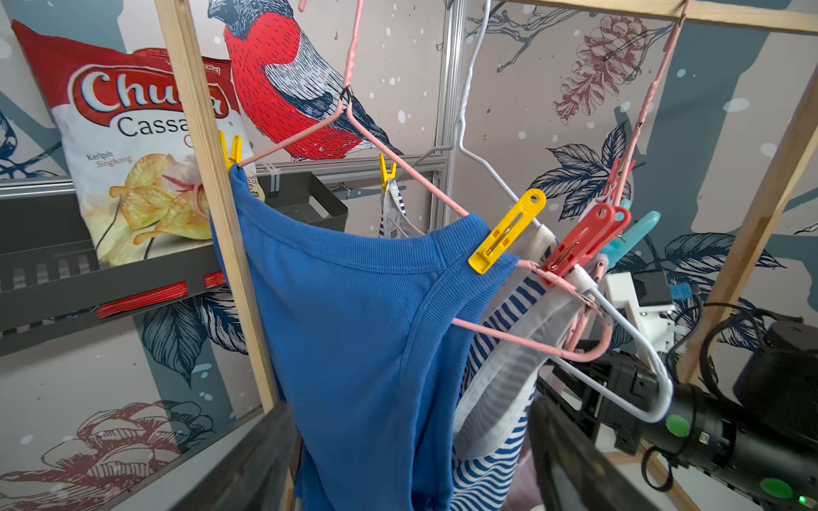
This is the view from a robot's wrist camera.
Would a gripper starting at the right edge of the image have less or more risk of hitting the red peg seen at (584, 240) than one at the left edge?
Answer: more
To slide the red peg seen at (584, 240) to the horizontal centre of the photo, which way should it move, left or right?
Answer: left
